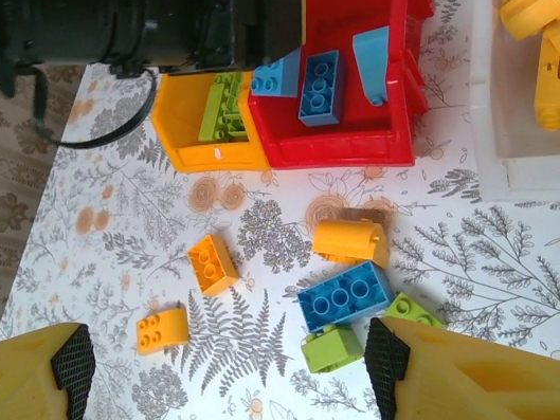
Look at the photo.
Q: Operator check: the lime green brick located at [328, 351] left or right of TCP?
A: Looks like right.
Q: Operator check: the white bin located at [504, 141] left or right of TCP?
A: Looks like right.
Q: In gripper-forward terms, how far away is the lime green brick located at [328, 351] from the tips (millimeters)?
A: That'd be 137mm.
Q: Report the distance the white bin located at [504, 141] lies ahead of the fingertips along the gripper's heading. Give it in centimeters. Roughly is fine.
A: Approx. 18cm.
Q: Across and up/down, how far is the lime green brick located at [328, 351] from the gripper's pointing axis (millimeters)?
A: Shift 72mm to the right and 153mm down.
